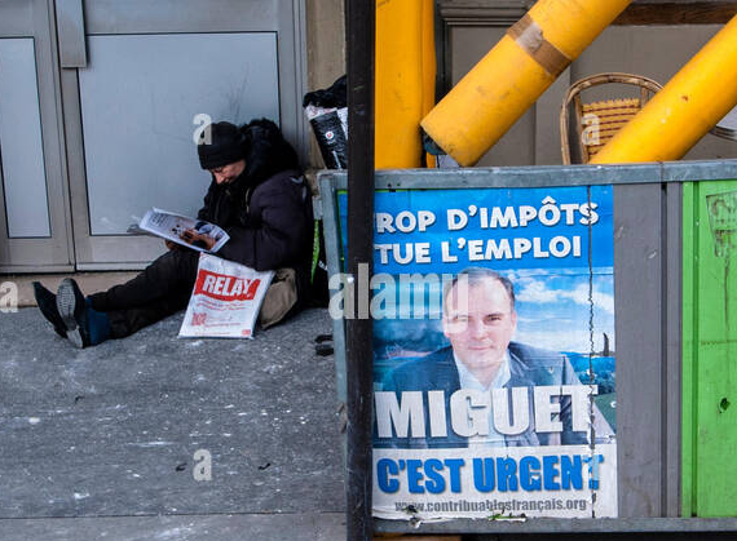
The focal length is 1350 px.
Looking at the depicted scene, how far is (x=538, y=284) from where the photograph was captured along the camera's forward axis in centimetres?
400

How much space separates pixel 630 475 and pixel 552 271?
68 centimetres

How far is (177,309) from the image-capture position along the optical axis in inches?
275

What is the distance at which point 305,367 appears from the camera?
244 inches

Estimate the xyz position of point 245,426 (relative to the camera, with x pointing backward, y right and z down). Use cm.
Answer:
(-551, -51, 64)

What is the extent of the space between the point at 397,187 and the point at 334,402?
1.95 metres

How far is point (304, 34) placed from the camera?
7.34 m

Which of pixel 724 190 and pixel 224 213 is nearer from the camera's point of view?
pixel 724 190

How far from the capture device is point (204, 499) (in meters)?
4.84

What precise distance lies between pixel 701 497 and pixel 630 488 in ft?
0.72

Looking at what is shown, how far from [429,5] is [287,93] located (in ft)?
11.3

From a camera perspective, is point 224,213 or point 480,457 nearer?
point 480,457

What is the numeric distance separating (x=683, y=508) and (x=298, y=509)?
137 centimetres

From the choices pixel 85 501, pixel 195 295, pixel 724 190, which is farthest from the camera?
pixel 195 295

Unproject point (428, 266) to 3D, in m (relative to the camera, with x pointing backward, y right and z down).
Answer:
(-4.01, 0.18, -0.01)

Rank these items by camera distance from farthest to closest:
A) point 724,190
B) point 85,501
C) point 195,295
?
1. point 195,295
2. point 85,501
3. point 724,190

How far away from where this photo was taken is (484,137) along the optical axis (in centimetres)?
401

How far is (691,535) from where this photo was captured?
438 centimetres

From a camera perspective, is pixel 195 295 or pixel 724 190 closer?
pixel 724 190

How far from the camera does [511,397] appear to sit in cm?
405

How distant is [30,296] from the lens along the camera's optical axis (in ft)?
24.1

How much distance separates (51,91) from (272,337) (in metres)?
1.97

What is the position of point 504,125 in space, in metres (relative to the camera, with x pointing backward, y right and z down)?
(-4.02, 0.41, -0.43)
